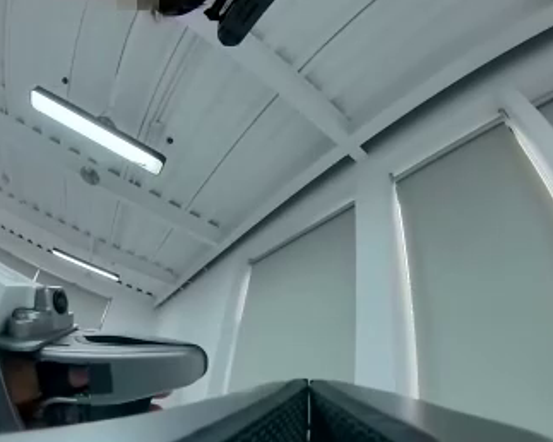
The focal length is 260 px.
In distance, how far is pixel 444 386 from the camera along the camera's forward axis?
741mm

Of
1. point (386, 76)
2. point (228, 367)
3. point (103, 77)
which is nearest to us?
point (386, 76)

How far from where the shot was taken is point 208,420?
73 mm

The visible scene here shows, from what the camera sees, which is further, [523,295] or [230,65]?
[230,65]

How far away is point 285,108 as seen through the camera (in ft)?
5.393

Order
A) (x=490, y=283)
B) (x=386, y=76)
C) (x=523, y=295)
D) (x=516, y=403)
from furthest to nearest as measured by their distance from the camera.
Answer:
(x=386, y=76)
(x=490, y=283)
(x=523, y=295)
(x=516, y=403)

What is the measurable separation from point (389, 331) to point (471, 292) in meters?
0.381

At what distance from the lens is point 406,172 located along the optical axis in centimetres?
145.9

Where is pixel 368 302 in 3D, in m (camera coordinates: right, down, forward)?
(0.416, 0.369, 1.085)

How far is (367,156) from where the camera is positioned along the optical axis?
5.233ft

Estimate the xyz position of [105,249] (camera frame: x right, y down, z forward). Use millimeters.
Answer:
(-2582, 378, 3601)

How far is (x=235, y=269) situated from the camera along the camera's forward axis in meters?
2.555

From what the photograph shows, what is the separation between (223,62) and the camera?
146.4 cm

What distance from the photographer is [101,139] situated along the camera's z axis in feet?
5.540

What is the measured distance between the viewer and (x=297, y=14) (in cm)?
119.0

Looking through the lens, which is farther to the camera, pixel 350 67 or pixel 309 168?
pixel 309 168

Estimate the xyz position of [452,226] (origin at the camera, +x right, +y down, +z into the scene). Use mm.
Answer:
(831, 15, 1057)

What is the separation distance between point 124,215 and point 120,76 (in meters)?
1.755

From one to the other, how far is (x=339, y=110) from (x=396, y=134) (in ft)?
1.284

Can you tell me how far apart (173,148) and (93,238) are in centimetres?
254.3

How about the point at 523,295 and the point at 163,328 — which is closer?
the point at 523,295

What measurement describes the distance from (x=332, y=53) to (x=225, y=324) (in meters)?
2.221

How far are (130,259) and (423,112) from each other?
13.339 feet
